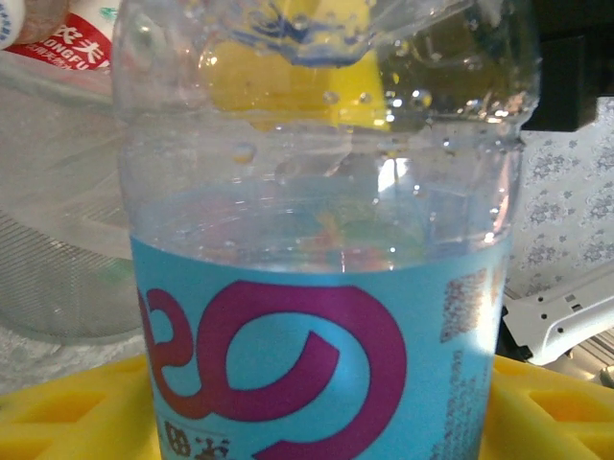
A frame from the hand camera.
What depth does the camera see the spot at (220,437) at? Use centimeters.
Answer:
5.6 centimeters
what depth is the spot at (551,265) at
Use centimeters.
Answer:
69.0 centimeters
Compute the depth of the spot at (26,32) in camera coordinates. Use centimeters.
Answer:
16.3 centimeters
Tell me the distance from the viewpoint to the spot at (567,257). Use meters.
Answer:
0.671 meters
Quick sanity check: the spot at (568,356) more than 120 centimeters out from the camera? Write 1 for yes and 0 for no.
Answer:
0
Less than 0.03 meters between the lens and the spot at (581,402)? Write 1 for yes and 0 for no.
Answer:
0
